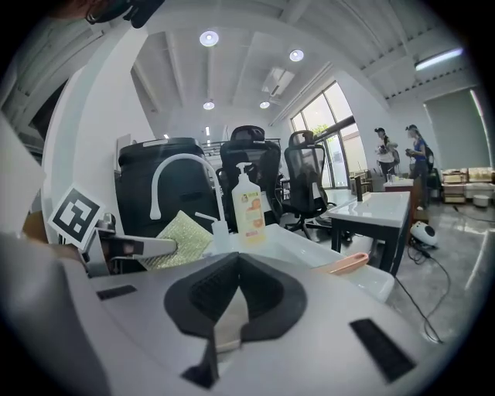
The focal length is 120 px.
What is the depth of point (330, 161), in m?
4.071
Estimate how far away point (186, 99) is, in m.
3.855
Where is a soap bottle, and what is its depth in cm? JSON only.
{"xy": [246, 194], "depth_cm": 39.0}
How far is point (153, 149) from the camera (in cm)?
46.9
